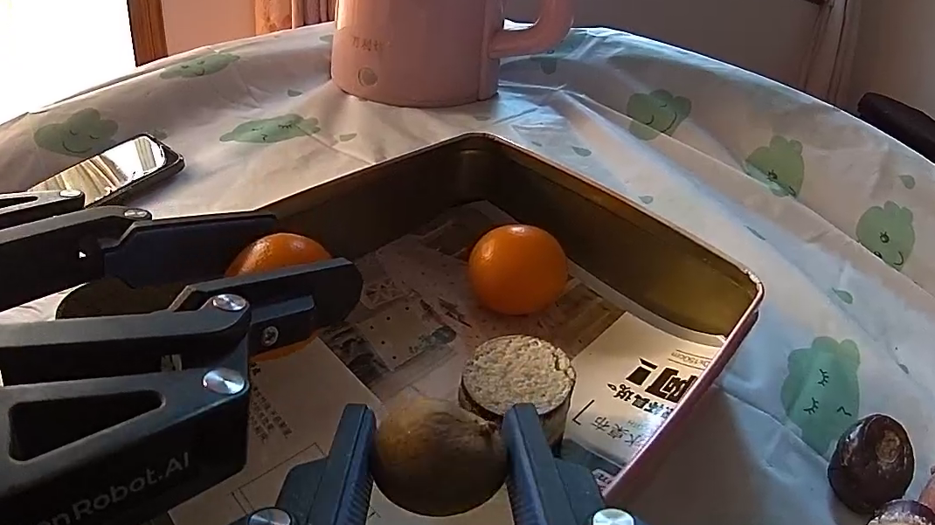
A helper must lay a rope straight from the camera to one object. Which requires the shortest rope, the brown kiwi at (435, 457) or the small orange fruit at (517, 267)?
the brown kiwi
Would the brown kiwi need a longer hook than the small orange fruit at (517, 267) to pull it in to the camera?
no
